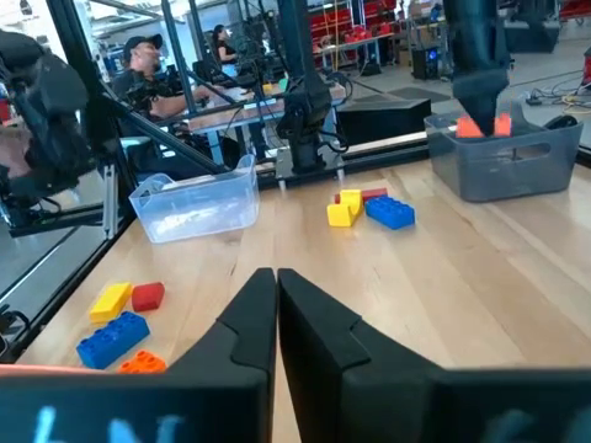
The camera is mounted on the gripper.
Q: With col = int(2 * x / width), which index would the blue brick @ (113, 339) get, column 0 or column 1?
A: Column 0.
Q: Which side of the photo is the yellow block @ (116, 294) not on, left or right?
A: Right.
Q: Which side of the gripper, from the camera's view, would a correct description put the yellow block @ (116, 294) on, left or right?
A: Left.
